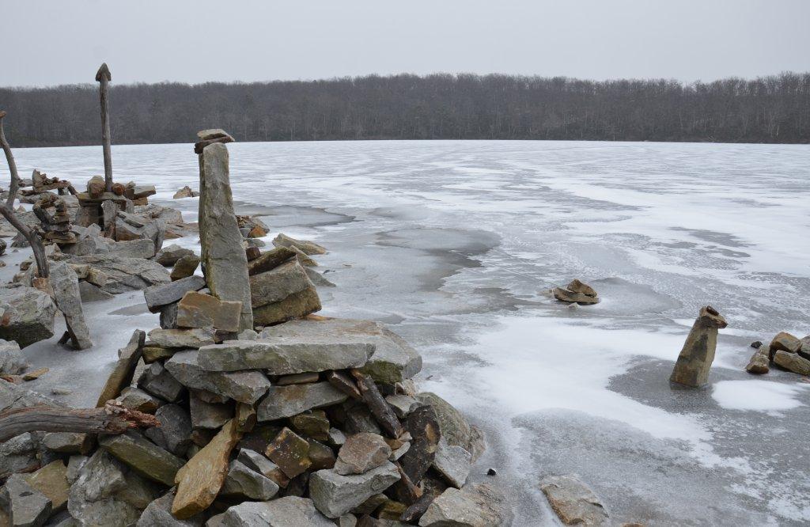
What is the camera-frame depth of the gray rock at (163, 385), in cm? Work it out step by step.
Opposite edges: (142, 371), (182, 395)
Actual size across the line of sight ~ 29.9 cm
Size in pixels = sqrt((182 - 142)**2 + (395 - 371)**2) = 47 px
Focal length ~ 650 px
Distance = focal length * actual size / size in pixels = 650 * 29.9 / 47 = 413.5 cm
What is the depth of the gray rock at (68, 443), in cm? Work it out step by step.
Opposite edges: (42, 442), (93, 444)
Actual size across the line of sight ~ 32.8 cm
Size in pixels = sqrt((93 - 42)**2 + (444 - 442)**2) = 51 px
Distance = focal length * actual size / size in pixels = 650 * 32.8 / 51 = 418.0 cm
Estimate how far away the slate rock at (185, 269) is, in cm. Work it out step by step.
Opposite edges: (171, 271), (199, 262)
Actual size across the line of sight ~ 26.8 cm
Size in pixels = sqrt((199 - 171)**2 + (271 - 262)**2) = 29 px
Distance = focal length * actual size / size in pixels = 650 * 26.8 / 29 = 600.7 cm
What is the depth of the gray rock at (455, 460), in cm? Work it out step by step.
Opposite edges: (434, 456), (470, 472)
Actual size across the line of sight ~ 25.9 cm
Size in pixels = sqrt((470 - 434)**2 + (472 - 456)**2) = 39 px
Distance = focal length * actual size / size in pixels = 650 * 25.9 / 39 = 431.7 cm
